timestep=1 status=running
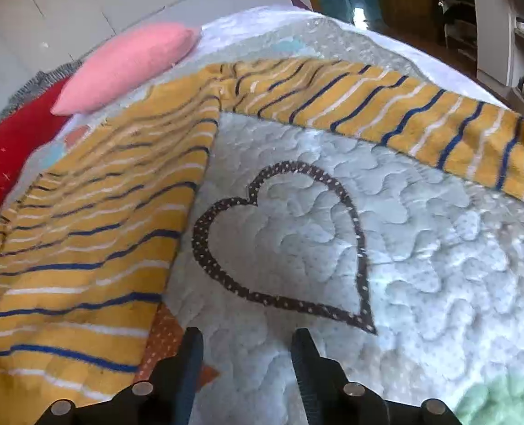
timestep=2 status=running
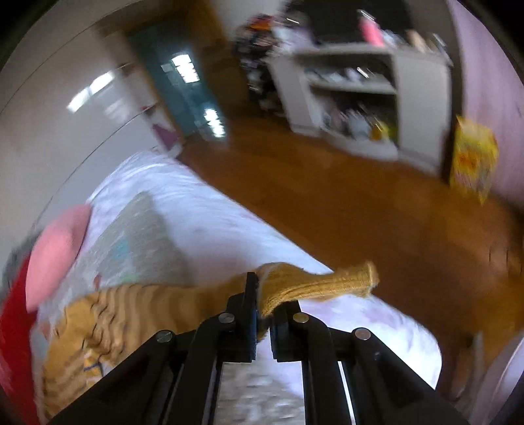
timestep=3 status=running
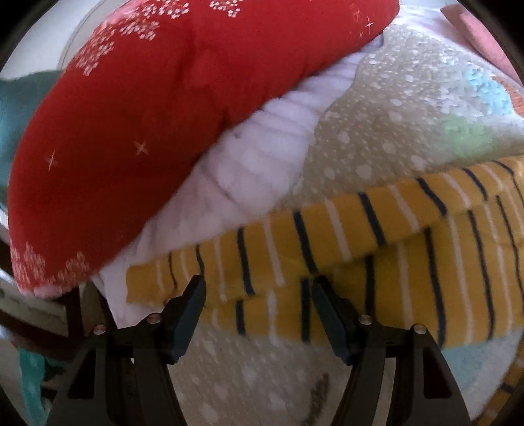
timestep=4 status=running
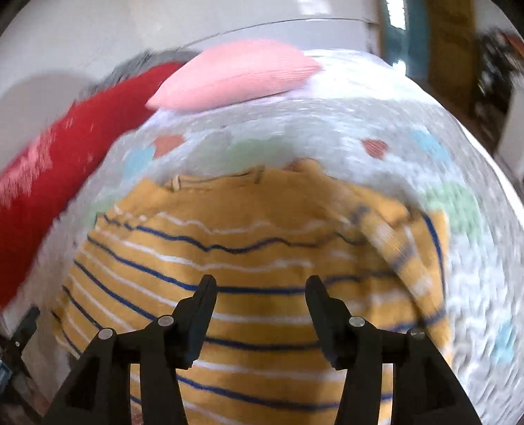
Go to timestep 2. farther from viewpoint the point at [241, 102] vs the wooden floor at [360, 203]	The point at [241, 102].
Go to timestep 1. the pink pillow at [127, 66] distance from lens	55.8cm.
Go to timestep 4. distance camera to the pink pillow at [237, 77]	39.0cm.
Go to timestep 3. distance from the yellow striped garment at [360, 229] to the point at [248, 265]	7.6cm.
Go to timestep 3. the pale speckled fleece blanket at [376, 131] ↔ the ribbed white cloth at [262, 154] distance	11.2cm.
